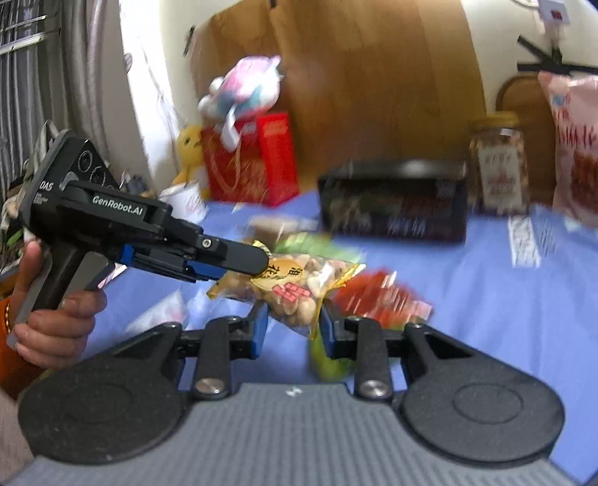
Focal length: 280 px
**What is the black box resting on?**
The black box is resting on a table covered with a blue cloth.

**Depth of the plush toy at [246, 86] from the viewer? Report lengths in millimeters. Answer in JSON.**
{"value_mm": 482}

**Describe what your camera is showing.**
A hand-held gripper labelled GenRobotAI reaches in from the left and meets a clear and yellow snack packet in front of your jaws, with more snacks, a box and toys on a blue-covered table behind.

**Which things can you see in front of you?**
I can see a hand holding a black gripper, several snack packets, a dark box, a lidded jar, a red bag, a plush toy, a yellow toy and a blue tablecloth.

